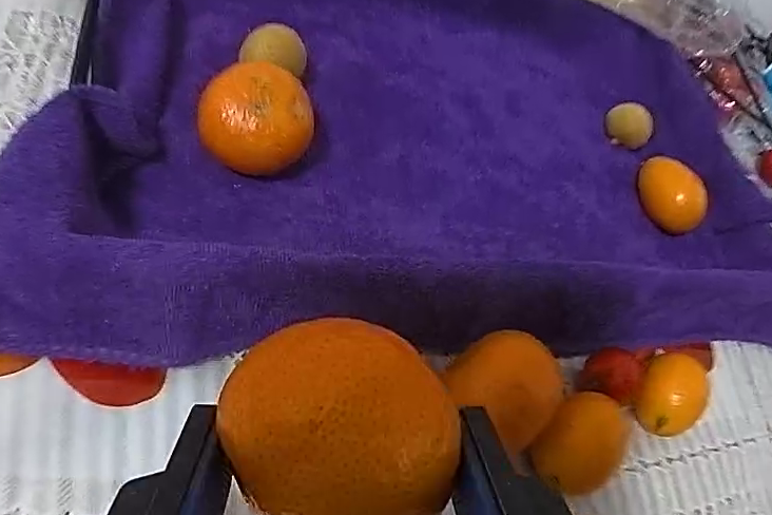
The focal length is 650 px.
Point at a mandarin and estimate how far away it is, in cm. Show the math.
Position in the image: (254, 116)
Opposite edges: (197, 118), (314, 118)
Span in pixels = 314 - 197 = 117 px
True span ~ 4.2 cm
Distance = focal length * true span / span in pixels = 650 * 4.2 / 117 = 23.3 cm
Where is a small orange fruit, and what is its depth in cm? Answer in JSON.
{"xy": [671, 193], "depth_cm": 28.4}
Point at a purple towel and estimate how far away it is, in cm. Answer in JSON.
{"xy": [455, 202], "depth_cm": 26.2}
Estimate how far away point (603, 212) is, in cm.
28.9
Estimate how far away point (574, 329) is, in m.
0.229
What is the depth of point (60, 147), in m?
0.177
